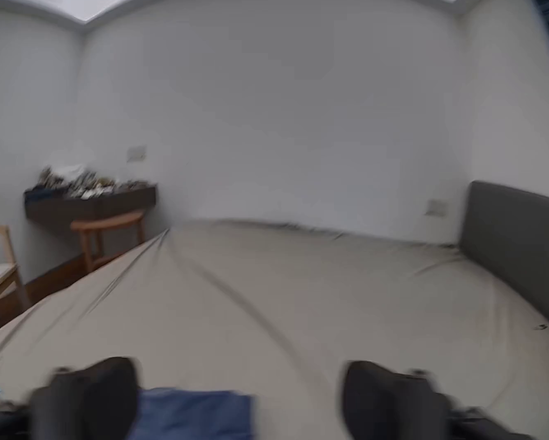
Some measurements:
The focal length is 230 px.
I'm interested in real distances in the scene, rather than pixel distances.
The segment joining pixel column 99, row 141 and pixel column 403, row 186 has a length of 233.0 cm.
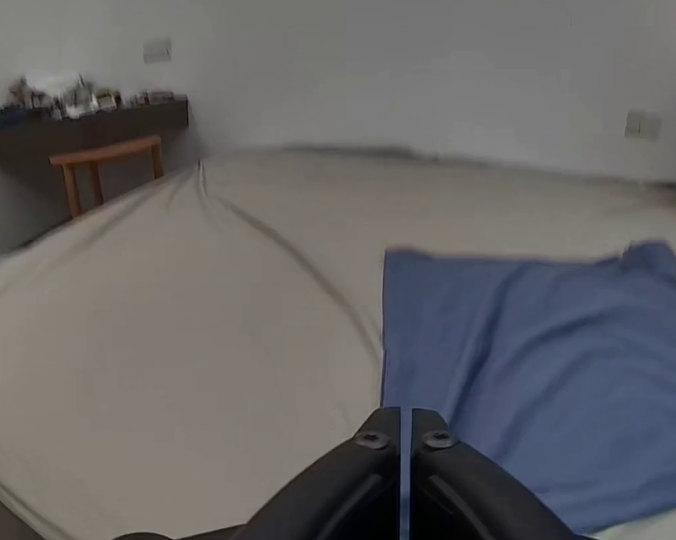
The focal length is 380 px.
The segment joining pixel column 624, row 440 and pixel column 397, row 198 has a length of 74.9 cm.
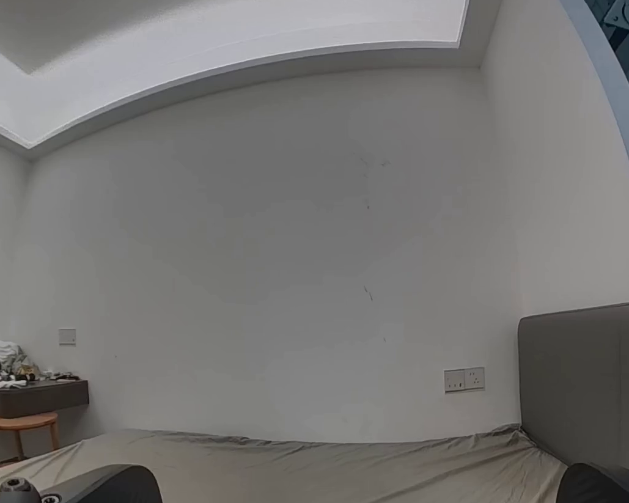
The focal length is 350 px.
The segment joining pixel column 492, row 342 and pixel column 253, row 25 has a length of 211.7 cm.
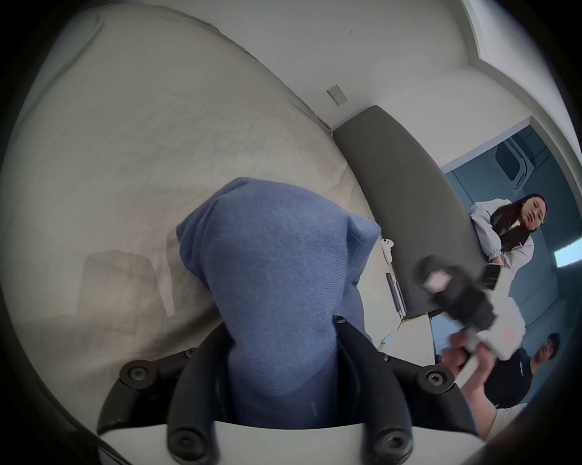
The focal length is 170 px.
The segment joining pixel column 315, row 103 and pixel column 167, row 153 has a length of 140.7 cm.
